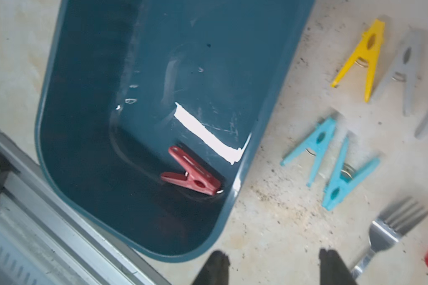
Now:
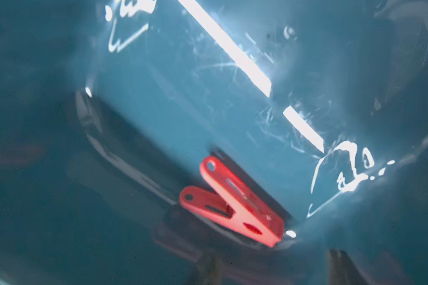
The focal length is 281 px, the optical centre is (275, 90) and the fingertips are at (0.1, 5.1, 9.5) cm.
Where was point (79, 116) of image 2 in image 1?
[110, 137]
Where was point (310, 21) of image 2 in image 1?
[207, 63]
